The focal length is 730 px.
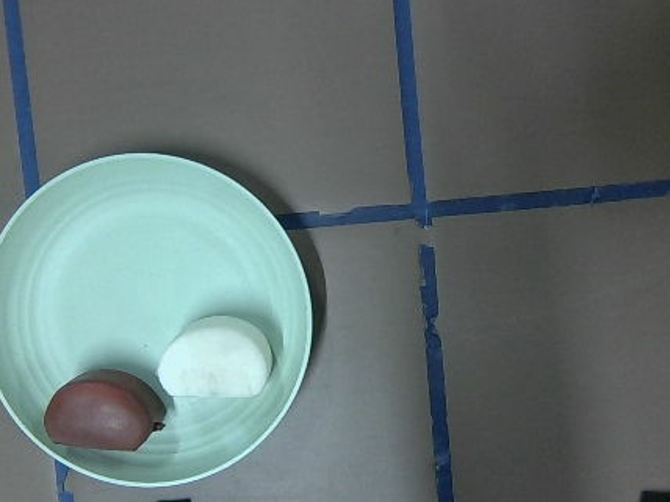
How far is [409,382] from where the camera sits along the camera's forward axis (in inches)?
17.83

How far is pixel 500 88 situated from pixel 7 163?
0.31 meters

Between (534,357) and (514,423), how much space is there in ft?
0.14

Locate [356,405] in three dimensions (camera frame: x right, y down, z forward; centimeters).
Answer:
(1.3, 9.8, 45.6)

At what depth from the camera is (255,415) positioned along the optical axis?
446 mm

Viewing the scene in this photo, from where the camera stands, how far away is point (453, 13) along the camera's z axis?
0.44 meters

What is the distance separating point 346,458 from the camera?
18.02 inches

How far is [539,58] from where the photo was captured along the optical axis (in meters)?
0.44

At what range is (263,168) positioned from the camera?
0.45 m

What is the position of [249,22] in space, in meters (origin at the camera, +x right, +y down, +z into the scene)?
(-0.052, -0.140, 0.448)

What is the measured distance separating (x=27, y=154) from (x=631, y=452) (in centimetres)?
42.1

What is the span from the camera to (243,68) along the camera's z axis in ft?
1.48

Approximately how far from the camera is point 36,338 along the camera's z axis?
0.46 meters

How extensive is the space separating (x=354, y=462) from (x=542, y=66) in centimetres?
27.1

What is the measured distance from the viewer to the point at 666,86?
43.5 centimetres

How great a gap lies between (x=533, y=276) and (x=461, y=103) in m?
0.12

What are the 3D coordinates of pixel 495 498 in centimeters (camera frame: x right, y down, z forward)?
(10.1, 15.6, 45.3)

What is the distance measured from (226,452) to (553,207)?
250 millimetres

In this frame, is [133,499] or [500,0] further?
[133,499]
